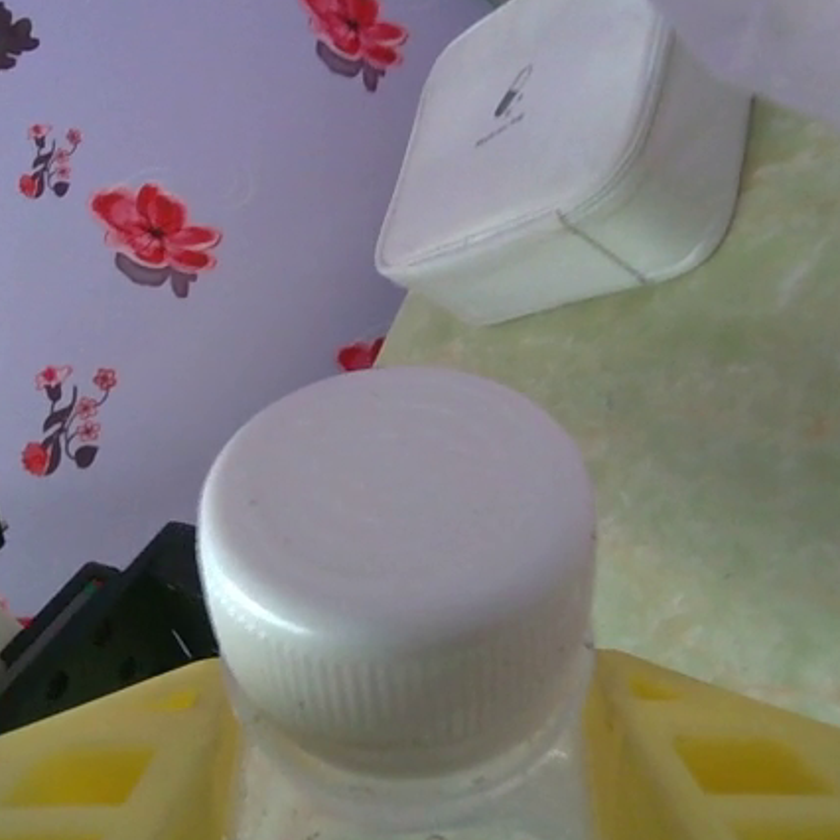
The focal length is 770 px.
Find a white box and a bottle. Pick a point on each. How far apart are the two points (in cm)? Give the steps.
White box: pixel (574, 164), depth ≈ 43.3 cm
Bottle: pixel (399, 515), depth ≈ 7.1 cm
Difference in the image plane ≈ 17.3 cm
Depth difference = 43.3 - 7.1 = 36.2 cm
Total distance = √(difference in the image plane² + depth difference²) = √(17.3² + 36.2²) = 40.1 cm
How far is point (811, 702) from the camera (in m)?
0.316
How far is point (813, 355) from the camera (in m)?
0.374
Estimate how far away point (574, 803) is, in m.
0.079
